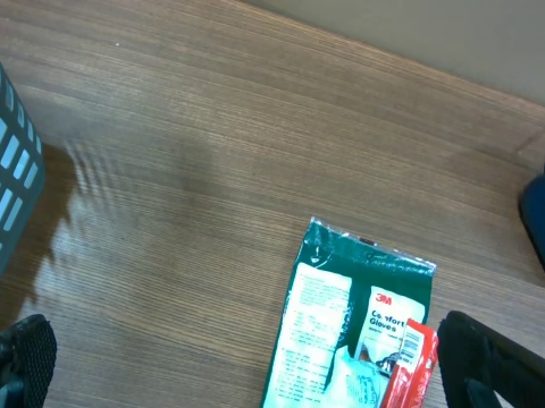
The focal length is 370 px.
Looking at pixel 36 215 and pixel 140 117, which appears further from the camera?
pixel 140 117

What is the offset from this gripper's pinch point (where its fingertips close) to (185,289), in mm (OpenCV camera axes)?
(-71, 44, 234)

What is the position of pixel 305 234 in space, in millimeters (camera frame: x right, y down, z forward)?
(32, 29, 363)

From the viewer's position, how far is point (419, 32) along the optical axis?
16.73 inches

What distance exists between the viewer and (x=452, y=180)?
421 millimetres

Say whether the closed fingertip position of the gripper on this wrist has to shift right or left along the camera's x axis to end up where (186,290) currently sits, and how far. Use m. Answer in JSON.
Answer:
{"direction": "left", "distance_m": 0.070}

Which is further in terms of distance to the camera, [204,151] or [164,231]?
[204,151]

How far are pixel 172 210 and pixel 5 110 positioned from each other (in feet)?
0.52

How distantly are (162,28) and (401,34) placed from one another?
0.27 meters

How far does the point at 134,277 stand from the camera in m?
0.32

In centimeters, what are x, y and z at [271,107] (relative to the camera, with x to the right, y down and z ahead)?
(-0.1, -10.6, 40.2)

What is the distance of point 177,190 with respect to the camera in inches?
13.94

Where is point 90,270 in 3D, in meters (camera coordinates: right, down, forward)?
(-0.163, 0.059, 0.317)

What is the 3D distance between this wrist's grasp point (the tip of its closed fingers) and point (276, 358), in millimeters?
242

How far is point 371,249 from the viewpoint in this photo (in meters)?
0.37

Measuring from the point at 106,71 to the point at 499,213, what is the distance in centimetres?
45.2

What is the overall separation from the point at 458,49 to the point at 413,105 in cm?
7.9

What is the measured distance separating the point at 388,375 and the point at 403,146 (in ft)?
0.78

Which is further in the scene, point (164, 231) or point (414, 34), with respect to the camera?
point (414, 34)

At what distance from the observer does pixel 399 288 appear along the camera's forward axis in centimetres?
36.0

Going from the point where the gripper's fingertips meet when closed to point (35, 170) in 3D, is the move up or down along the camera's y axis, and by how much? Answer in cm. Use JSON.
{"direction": "up", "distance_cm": 6.2}

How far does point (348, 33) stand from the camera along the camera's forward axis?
1.473 ft

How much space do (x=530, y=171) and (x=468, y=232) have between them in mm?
122

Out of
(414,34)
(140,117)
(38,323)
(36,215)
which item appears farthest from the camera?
(414,34)

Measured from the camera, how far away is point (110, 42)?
1.269 feet

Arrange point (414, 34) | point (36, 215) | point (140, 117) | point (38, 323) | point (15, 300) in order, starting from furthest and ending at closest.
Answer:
point (414, 34)
point (140, 117)
point (36, 215)
point (15, 300)
point (38, 323)

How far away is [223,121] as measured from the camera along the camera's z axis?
386 millimetres
